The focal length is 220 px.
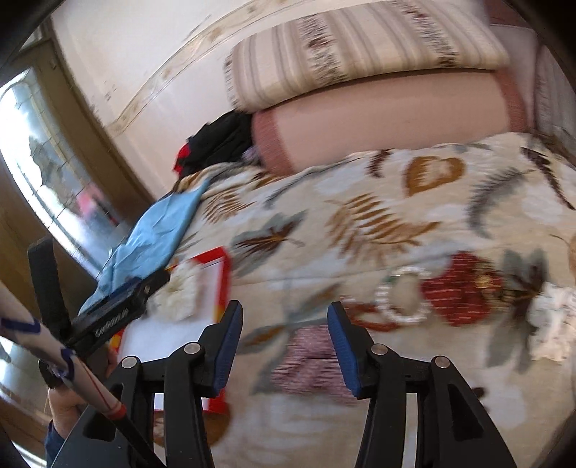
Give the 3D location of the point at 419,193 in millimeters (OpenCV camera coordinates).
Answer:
(210, -87, 291)

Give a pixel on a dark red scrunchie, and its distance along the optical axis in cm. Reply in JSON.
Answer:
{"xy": [457, 288], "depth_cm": 15.0}

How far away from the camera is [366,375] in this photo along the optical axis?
0.066 meters

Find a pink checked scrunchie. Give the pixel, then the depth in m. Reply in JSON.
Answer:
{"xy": [309, 360], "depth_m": 0.179}

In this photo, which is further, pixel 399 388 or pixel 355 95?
pixel 355 95

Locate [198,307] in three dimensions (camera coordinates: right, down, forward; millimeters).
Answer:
(-132, 90, 315)

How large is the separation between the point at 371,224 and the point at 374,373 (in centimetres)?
26.1

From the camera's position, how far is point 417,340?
0.170m

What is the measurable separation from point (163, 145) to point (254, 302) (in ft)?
3.516

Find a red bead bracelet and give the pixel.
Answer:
[367, 320]

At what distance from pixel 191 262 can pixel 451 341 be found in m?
0.389

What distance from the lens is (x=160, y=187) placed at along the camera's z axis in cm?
115.1

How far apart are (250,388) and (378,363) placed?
0.617ft

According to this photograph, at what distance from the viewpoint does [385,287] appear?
22.4cm

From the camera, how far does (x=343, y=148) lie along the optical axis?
480 millimetres

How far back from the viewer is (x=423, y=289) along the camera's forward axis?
17.6cm

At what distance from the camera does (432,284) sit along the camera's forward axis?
0.560 ft

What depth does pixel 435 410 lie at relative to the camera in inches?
1.70

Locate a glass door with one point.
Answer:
(47, 172)

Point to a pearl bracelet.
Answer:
(403, 298)

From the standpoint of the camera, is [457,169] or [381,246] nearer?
[381,246]

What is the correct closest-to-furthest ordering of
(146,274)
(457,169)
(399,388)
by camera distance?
(399,388)
(457,169)
(146,274)
